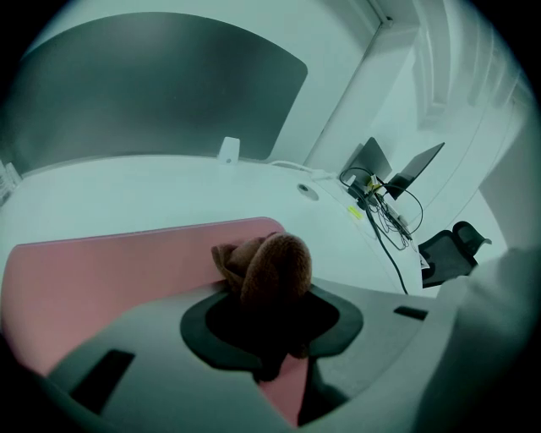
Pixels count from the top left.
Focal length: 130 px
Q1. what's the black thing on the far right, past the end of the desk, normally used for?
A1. sitting on

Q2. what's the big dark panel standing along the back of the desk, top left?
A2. a desk divider or screen

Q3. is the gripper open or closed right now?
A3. can't tell, brown item hides the jaws

Q4. For this image, determine the depth of the surface at (x=345, y=260). [inches]
A4. 8.1 inches.

Q5. Which lies at the greater depth: the bunched brown cloth at (x=273, y=265) or the surface at (x=254, y=188)?
A5. The surface at (x=254, y=188).

Q6. What depth does the camera see the surface at (x=248, y=238) at? [inches]
A6. 6.2 inches.

